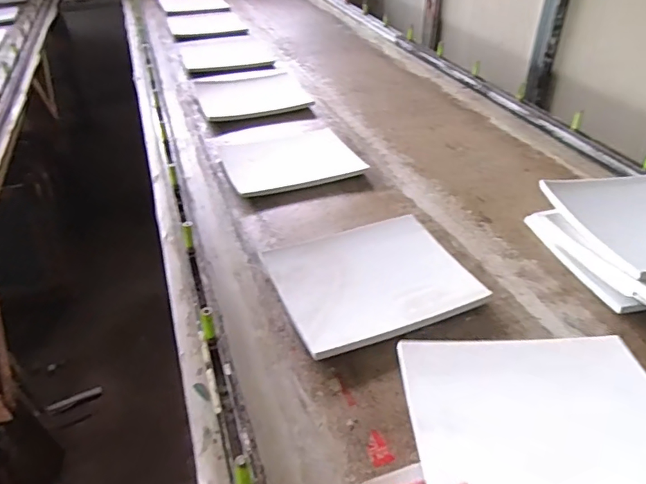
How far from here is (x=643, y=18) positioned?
1.274m

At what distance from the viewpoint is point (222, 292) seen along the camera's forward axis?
0.721m

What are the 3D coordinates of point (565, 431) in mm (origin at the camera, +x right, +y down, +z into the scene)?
(258, 200, 534)

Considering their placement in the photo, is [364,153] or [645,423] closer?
[645,423]

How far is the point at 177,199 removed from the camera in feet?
2.839

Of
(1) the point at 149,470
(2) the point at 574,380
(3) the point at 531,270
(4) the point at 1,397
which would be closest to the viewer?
(2) the point at 574,380

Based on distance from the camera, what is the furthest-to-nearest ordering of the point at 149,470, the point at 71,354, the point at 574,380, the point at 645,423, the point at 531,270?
1. the point at 71,354
2. the point at 149,470
3. the point at 531,270
4. the point at 574,380
5. the point at 645,423

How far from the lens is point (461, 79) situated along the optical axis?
4.464ft

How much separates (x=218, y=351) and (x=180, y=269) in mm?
194

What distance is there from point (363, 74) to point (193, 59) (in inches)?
21.77

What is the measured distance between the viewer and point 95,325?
5.736ft

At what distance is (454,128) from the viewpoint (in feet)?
3.808

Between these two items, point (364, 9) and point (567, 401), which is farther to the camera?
point (364, 9)

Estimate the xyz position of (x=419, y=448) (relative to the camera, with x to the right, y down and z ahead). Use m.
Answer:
(0.095, 0.201, 0.496)

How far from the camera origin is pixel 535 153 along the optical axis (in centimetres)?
104.9

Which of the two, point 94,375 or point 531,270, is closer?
point 531,270

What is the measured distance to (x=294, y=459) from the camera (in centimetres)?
53.6

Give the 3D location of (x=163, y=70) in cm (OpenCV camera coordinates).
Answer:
(-49.4, -53.2, 146.7)

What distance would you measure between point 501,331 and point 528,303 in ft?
0.228

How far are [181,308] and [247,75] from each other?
3.142ft

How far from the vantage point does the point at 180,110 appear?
1.261 metres

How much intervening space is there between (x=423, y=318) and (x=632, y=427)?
0.811 ft

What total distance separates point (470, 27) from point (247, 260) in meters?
1.595
